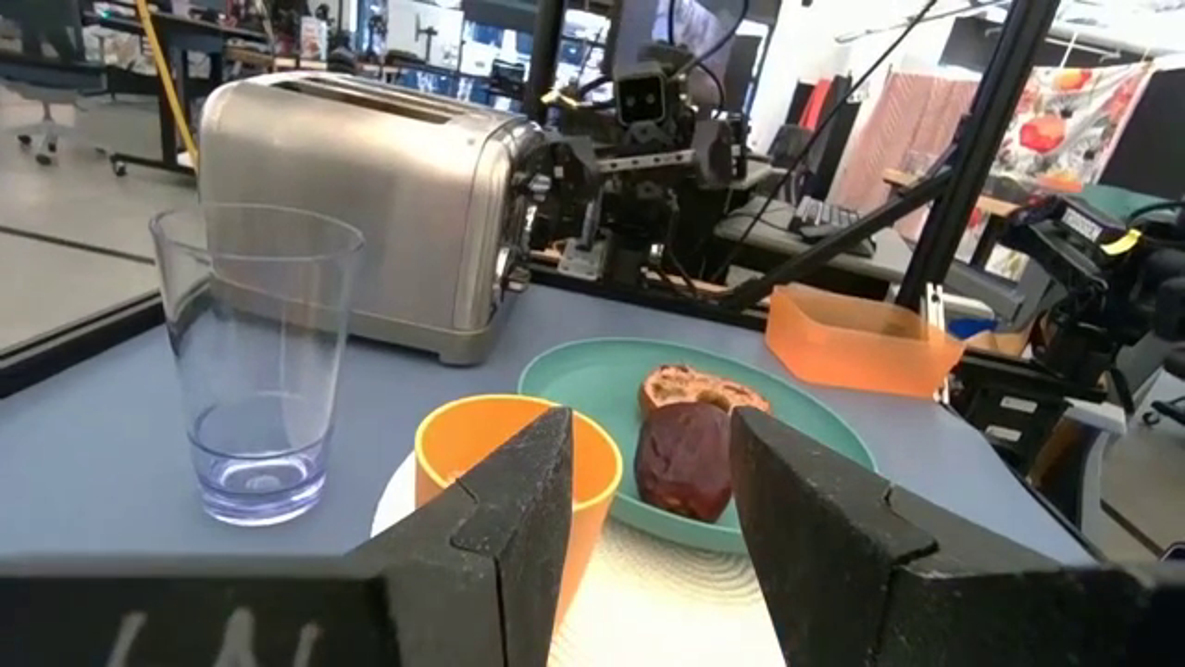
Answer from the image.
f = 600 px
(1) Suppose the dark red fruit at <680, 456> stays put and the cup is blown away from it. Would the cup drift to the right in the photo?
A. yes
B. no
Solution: B
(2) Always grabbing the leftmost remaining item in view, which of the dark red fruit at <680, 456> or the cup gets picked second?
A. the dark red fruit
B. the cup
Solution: A
